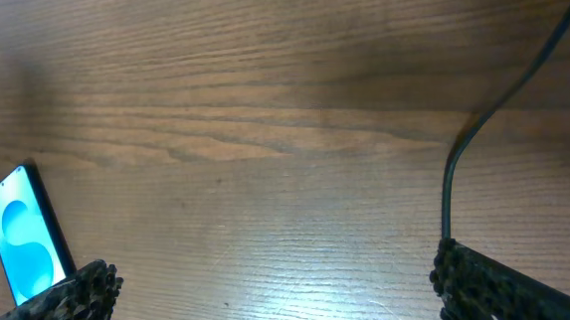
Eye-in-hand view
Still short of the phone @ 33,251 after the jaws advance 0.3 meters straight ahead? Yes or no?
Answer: no
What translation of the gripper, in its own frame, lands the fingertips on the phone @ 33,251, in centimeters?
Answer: left by 21.9 centimeters, then down by 13.5 centimeters, then forward by 16.9 centimeters
